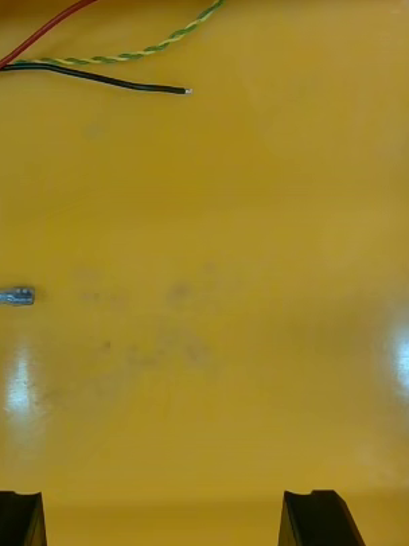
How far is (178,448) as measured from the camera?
0.245m

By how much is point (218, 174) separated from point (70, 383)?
0.110 metres

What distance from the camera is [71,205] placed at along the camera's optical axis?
191 mm

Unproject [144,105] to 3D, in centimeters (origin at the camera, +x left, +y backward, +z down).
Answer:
(2.0, -17.7, -5.7)

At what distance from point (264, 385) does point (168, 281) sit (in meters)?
0.064

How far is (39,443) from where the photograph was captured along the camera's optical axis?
24.0 centimetres

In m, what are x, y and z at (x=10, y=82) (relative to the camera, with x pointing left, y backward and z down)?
(0.065, -0.171, -0.064)

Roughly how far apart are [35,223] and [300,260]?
10.1cm

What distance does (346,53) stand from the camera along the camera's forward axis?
174 mm

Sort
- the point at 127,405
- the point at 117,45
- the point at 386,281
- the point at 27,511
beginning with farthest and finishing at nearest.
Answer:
the point at 127,405 → the point at 386,281 → the point at 117,45 → the point at 27,511

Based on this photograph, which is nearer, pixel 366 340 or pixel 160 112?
pixel 160 112

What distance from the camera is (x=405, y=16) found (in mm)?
170

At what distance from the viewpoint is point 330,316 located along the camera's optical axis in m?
0.218

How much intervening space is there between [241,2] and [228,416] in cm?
16.6

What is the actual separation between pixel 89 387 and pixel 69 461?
0.146 ft

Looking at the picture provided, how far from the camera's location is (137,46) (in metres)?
0.169

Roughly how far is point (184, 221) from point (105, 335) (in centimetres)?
5.9

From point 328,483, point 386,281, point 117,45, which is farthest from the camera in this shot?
point 328,483

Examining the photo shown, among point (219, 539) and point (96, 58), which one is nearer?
point (96, 58)

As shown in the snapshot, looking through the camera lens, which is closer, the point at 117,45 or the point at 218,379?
the point at 117,45

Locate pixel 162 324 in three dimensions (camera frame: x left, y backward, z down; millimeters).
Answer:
(17, -216, 21)

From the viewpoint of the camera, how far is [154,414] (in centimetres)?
23.6

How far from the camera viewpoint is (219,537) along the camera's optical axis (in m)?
0.272
